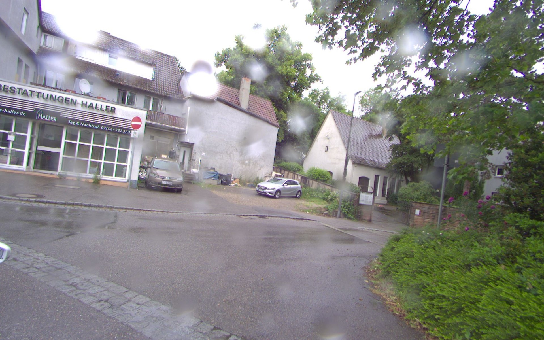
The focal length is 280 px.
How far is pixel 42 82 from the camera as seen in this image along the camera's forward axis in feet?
65.5

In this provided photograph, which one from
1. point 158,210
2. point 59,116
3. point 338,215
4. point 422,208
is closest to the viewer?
point 158,210

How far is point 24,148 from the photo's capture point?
12438 millimetres

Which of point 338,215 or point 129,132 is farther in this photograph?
point 338,215

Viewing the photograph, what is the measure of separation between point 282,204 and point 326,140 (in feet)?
60.5

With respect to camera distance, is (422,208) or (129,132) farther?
(422,208)

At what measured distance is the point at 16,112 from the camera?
11.8 metres

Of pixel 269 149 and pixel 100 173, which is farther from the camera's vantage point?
pixel 269 149

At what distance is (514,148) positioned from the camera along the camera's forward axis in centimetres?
472

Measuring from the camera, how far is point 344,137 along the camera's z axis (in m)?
32.3

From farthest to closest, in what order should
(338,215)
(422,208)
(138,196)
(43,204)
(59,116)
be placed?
(422,208) → (338,215) → (59,116) → (138,196) → (43,204)

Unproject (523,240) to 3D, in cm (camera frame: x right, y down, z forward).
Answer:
(327, 80, 366)

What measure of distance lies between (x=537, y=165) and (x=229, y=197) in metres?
14.5

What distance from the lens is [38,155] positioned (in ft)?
45.9

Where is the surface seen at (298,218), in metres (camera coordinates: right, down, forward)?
(1.27, 2.00, 14.16)

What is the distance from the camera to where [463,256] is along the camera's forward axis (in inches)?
158

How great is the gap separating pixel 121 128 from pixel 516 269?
14171 millimetres

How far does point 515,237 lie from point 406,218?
20.4m

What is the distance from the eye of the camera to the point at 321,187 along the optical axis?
23.4 m

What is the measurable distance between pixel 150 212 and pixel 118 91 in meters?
18.2

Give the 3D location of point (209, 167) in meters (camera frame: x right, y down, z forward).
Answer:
(-5.82, -0.87, 25.68)

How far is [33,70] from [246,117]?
15.9 meters

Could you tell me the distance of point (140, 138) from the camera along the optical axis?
13902 mm
